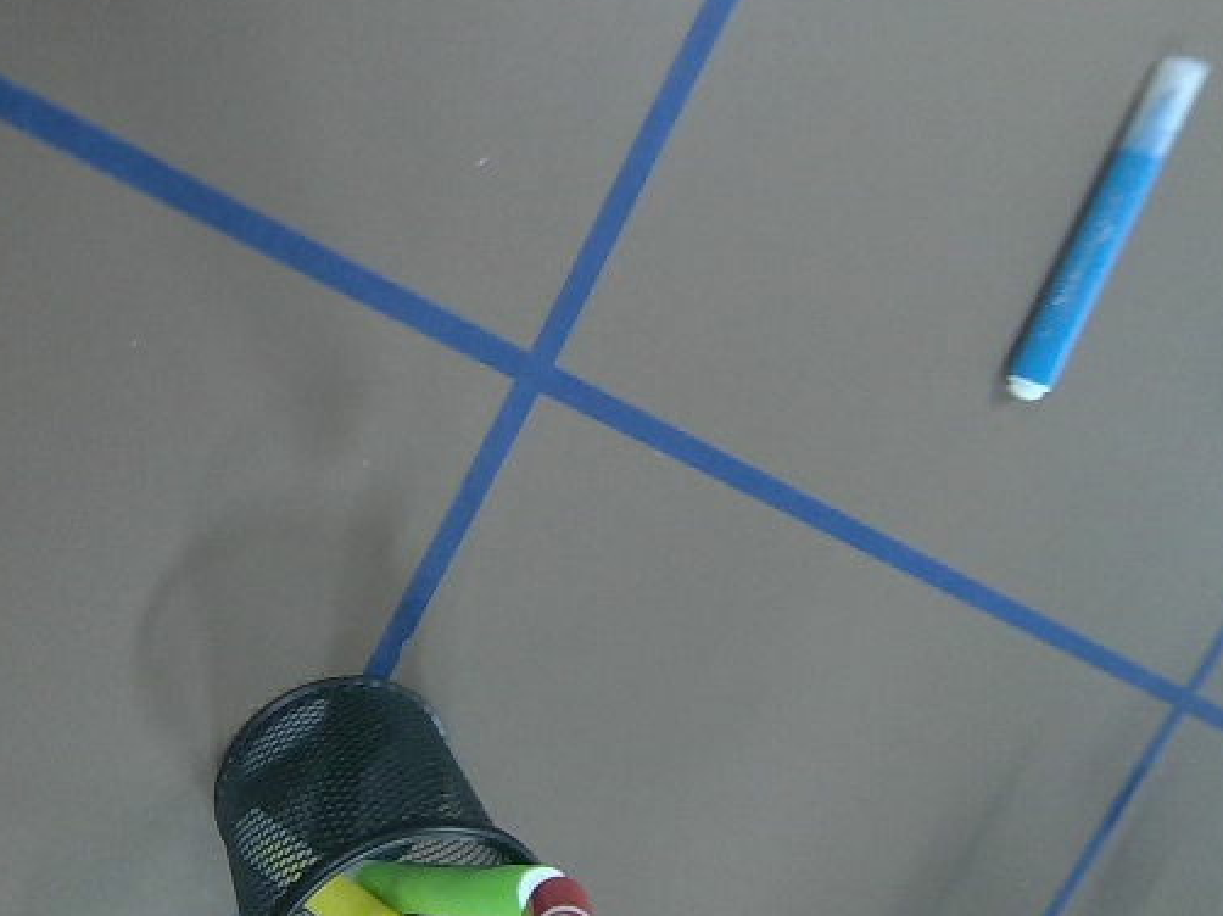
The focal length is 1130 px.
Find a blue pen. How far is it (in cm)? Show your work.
Location: (1107, 225)
Edges: (1020, 397), (1189, 59)
Apparent span = √((1189 - 1020)² + (397 - 59)²) = 378 px
Physical span ≈ 16.2 cm
Distance = focal length · physical span / apparent span = 1130 · 16.2 / 378 = 48.4 cm
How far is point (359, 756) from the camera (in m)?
0.37
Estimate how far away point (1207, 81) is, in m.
0.50
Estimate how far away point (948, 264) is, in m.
0.47
